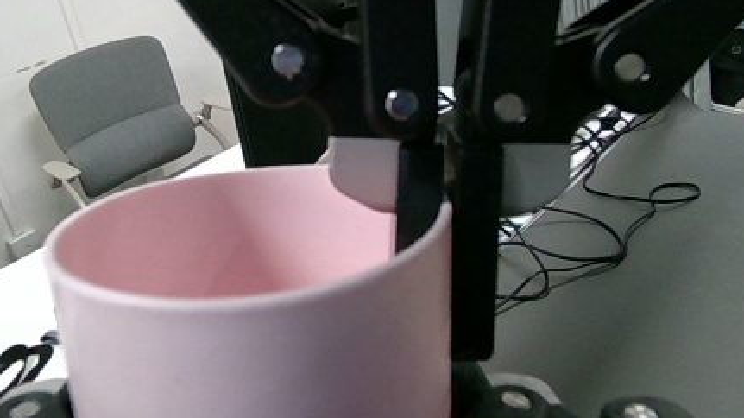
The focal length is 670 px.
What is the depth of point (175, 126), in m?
2.215
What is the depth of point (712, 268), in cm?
72.7
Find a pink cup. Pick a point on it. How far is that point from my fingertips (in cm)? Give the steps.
Where the fingertips would meet: pixel (291, 364), depth ≈ 16.4 cm
Pink cup: pixel (256, 349), depth ≈ 8.4 cm
Forward = object depth - fingertip depth = 8.4 - 16.4 = -8.0 cm
Right of the fingertips ≈ 0.1 cm
Down from the fingertips ≈ -3.2 cm
Straight-line distance = sqrt(forward^2 + right^2 + down^2) = sqrt((-8.0)^2 + 0.1^2 + (-3.2)^2) = 8.6 cm
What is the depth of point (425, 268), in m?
0.097
